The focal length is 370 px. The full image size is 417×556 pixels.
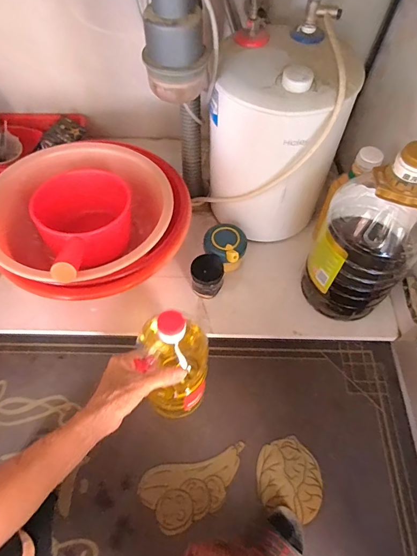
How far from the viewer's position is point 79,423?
1.323 feet

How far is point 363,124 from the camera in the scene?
77.7 cm

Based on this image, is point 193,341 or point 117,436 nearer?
point 193,341

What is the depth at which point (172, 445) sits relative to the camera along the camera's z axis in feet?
2.26

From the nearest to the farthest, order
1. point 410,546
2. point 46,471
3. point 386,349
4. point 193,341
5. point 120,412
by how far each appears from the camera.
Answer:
1. point 46,471
2. point 120,412
3. point 193,341
4. point 410,546
5. point 386,349

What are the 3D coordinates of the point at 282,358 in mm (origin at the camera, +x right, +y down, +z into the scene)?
(150, 164, 760)

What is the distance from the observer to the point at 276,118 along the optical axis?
0.56m

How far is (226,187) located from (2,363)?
58.6cm

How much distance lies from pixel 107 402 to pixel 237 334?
1.112ft

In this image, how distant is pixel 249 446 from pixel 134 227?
48.1 cm

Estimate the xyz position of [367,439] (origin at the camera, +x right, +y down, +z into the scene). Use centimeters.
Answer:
(29.3, 29.8, 69.1)

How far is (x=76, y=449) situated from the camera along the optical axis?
39.7 centimetres

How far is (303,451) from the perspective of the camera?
68.8 centimetres

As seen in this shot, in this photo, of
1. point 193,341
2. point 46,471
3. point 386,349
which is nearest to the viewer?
point 46,471

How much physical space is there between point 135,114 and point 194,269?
0.56m

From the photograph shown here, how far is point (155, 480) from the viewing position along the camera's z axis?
66.7 cm

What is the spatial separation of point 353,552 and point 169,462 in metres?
0.33

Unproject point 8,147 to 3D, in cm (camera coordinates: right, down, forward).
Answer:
(-46.0, -30.0, 86.0)

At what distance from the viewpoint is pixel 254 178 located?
0.66m

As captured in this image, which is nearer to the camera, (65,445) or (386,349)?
(65,445)

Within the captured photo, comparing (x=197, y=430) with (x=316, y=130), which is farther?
(x=197, y=430)

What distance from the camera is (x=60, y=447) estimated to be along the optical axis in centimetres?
38.5

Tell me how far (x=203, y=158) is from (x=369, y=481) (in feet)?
2.32
